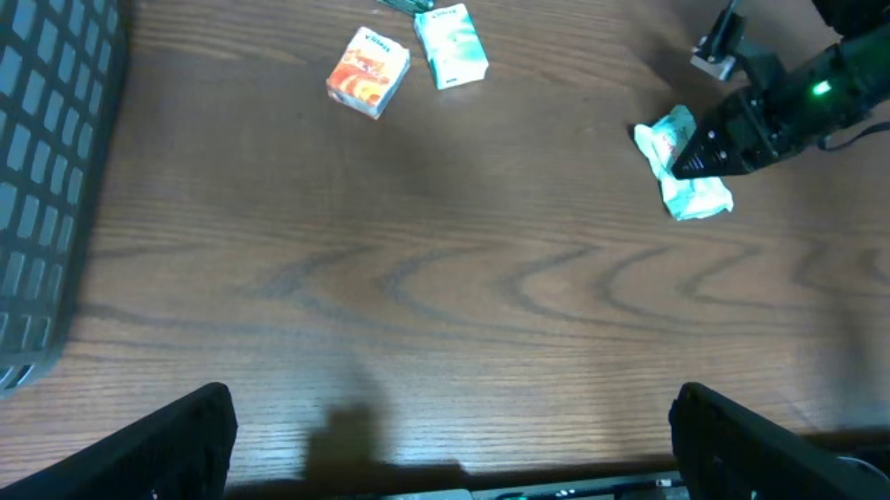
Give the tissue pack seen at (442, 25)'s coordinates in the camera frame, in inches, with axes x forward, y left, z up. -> (17.3, 0.2, 8.7)
